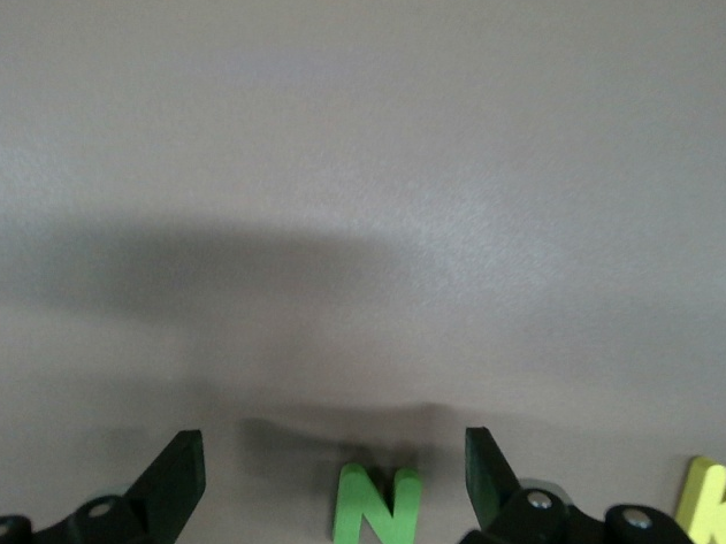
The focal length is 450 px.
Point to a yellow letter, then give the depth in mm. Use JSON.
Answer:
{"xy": [707, 502], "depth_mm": 167}

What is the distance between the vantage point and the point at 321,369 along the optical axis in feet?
0.541

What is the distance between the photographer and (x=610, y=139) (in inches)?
6.62

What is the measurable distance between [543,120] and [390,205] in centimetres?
6.6

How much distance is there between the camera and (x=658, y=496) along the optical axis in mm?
175

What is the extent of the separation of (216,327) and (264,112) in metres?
0.080

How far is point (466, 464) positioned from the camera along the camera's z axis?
14.5 cm

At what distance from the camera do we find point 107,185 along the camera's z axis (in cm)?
15.8

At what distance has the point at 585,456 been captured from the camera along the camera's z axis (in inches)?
6.78

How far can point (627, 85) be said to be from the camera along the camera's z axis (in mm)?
168

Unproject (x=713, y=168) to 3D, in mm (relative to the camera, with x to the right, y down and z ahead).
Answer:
(136, -40, 171)

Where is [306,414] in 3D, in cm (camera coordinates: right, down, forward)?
(-2.1, 5.3, 16.5)

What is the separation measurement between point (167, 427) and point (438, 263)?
0.117 meters

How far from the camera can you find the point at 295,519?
0.166 m

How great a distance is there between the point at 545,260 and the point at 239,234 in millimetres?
115
